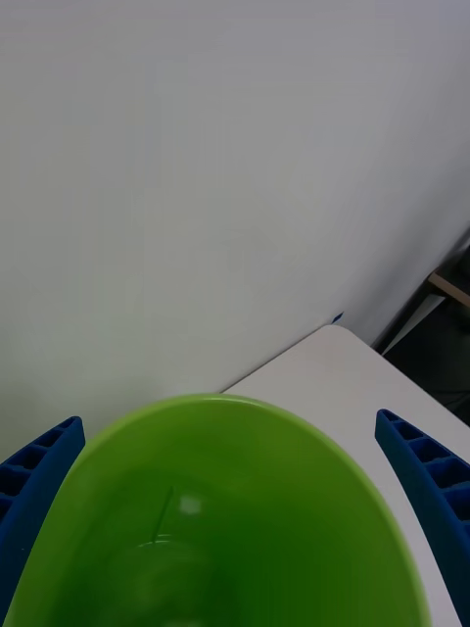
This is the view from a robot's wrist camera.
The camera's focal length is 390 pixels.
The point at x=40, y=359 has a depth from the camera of 23.7 centimeters.
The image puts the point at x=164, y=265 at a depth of 26.6 centimeters.
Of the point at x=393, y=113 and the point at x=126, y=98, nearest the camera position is the point at x=126, y=98.
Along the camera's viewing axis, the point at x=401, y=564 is 17.2 centimeters out.
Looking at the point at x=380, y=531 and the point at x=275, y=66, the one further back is the point at x=275, y=66.
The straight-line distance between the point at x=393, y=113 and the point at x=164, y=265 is 26.9 centimeters.
